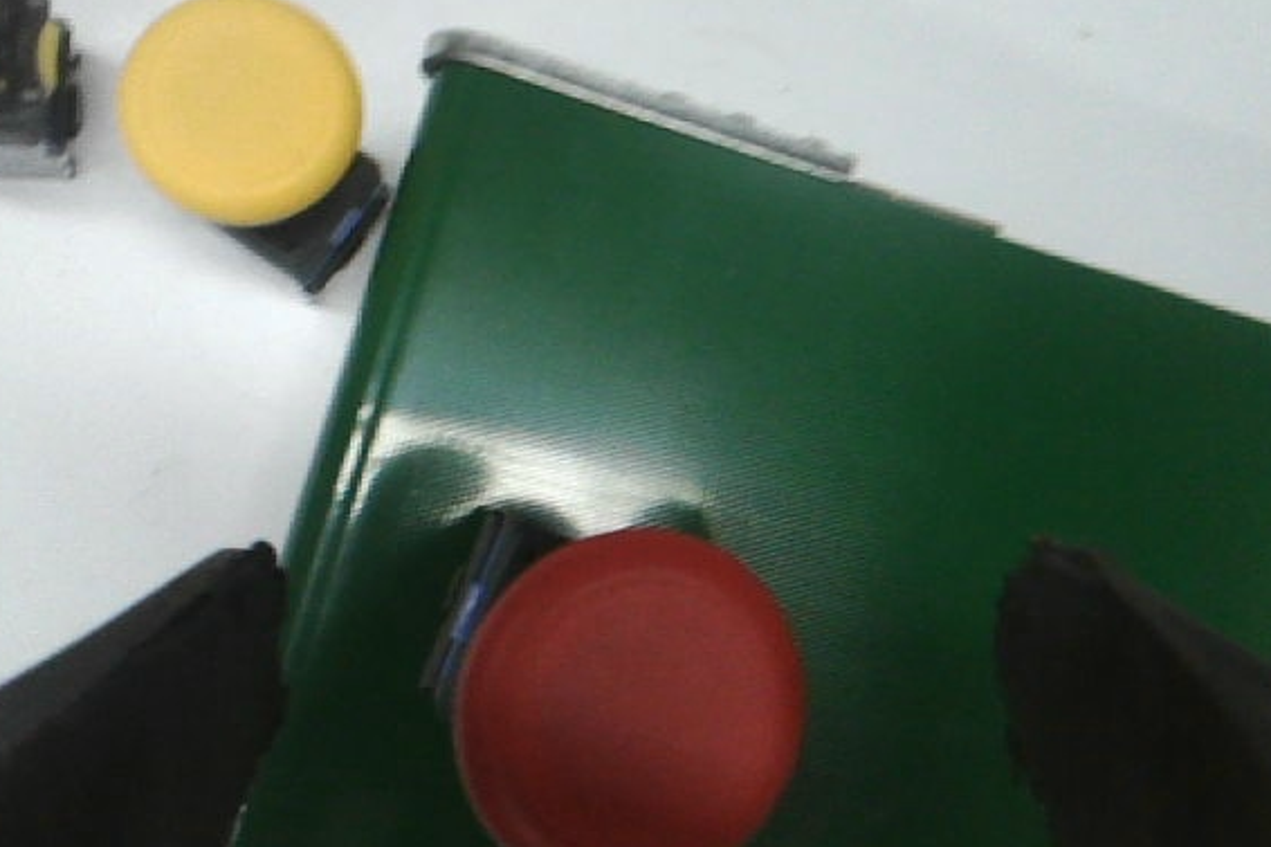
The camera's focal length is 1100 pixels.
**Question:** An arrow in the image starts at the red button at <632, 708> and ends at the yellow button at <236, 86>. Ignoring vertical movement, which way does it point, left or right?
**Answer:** Left

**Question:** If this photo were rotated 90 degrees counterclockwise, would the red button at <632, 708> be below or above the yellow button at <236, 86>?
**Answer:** Above

